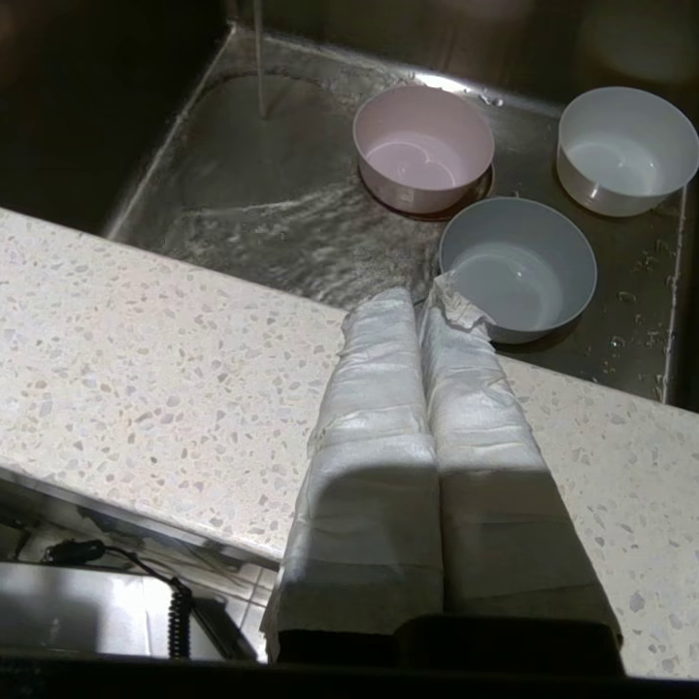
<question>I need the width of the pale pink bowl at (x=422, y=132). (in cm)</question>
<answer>roughly 11.7 centimeters</answer>
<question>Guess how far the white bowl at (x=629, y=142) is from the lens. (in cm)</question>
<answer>roughly 54.8 centimeters</answer>
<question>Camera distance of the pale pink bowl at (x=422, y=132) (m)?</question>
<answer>roughly 0.562 meters</answer>
